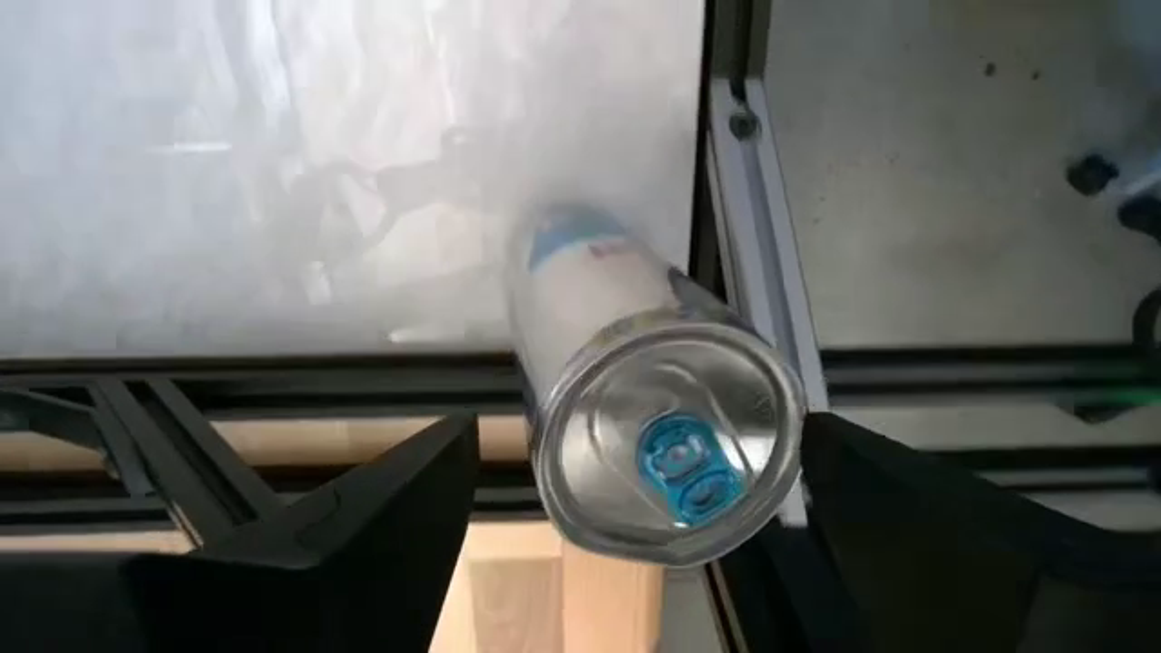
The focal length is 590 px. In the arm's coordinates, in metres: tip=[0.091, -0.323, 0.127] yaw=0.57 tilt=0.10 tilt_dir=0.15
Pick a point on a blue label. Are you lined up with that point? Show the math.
Blue label: pixel (663, 436)
Where the gripper would land: (627, 396)
Offset right in the image ≈ 0.007 m
Offset up in the image ≈ -0.008 m
Image right, in the arm's axes = (cos(yaw), sin(yaw)) = (cos(0.57), sin(0.57)) = (0.842, 0.540)
Image up, in the arm's axes = (-sin(yaw), cos(yaw)) = (-0.540, 0.842)
Move = offset right · image right + offset up · image up = 0.007 · (0.842, 0.540) + (-0.008) · (-0.540, 0.842) = (0.010, -0.003) m
Target = tip + move = (0.091, -0.323) + (0.010, -0.003) = (0.101, -0.326) m
Distance to move = √(0.010² + (-0.003)²) = 0.010 m
Lined up (within 0.02 m)? 0.010 < 0.02, so yes
